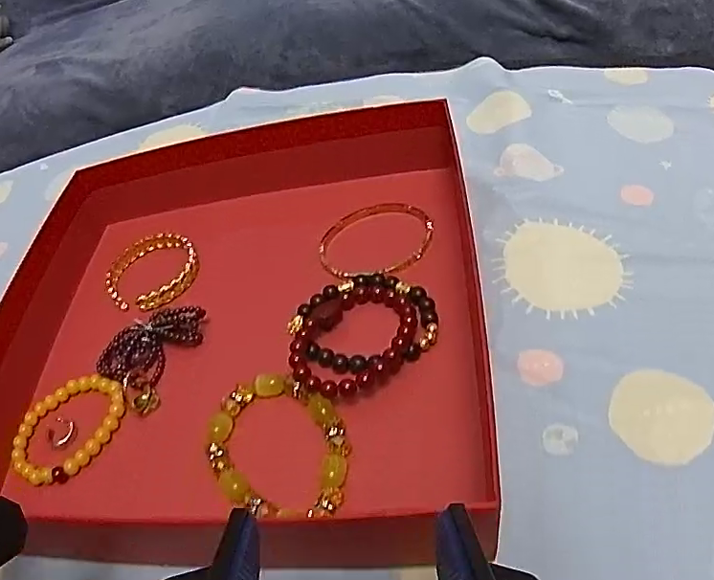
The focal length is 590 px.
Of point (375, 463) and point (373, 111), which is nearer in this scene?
point (375, 463)

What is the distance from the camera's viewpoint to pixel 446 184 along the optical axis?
34.0cm

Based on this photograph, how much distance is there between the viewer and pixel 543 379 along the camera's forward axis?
23.7 centimetres

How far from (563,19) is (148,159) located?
69.4cm

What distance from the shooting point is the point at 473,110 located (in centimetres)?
38.9

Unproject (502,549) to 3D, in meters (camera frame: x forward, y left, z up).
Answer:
(0.191, -0.052, -0.090)

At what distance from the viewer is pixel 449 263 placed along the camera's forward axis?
294 mm

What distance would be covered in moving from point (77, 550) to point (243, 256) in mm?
183

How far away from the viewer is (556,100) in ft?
1.274

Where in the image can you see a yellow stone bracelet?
(276, 445)

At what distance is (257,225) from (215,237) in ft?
0.087

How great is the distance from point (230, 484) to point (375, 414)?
0.066 m

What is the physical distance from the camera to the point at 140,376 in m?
0.281

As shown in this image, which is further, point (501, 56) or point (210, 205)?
point (501, 56)

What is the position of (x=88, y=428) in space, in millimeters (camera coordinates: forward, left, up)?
(265, 132, -65)

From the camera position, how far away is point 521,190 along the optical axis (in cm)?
31.7

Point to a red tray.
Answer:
(476, 349)

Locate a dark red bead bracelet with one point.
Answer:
(364,336)

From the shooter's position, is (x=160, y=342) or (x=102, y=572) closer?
(x=102, y=572)

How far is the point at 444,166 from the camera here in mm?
350
